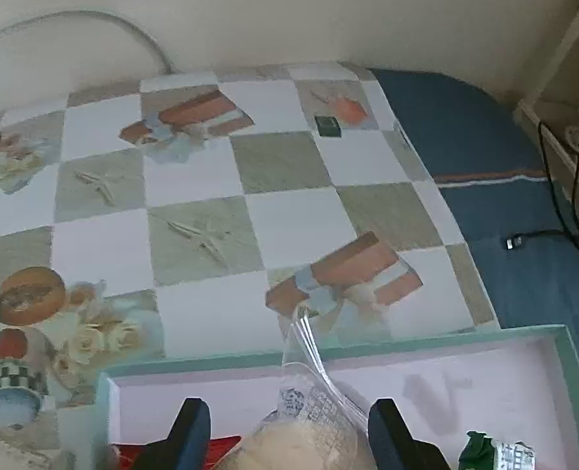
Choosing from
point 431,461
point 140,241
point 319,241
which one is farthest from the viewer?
point 319,241

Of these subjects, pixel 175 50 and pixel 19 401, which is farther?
pixel 175 50

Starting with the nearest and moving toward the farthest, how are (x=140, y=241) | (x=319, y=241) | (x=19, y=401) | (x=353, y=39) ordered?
(x=19, y=401), (x=140, y=241), (x=319, y=241), (x=353, y=39)

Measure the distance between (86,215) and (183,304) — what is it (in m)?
0.10

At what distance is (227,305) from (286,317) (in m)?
0.03

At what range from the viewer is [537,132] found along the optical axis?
16.48 inches

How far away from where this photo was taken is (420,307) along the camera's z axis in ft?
0.80

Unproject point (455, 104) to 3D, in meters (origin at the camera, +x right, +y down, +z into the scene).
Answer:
(0.179, -0.150, 0.398)

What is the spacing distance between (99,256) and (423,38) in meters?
0.38

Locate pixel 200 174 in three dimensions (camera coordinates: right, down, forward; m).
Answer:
(-0.062, -0.044, 0.275)

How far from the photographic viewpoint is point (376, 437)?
0.10 m

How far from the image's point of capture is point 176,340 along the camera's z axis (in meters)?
0.20

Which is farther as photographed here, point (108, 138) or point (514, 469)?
point (108, 138)

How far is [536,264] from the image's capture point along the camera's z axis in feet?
0.95

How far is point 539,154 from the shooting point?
38.8 cm

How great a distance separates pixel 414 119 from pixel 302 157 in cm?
13.4

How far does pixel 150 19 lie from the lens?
0.29 metres

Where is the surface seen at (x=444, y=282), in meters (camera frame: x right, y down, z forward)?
(0.106, 0.030, 0.257)

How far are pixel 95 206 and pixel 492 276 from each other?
0.29m

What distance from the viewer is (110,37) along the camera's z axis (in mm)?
291

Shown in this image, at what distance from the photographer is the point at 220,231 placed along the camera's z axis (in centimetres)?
25.0

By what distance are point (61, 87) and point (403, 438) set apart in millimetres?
375

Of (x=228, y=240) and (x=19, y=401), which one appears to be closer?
(x=19, y=401)
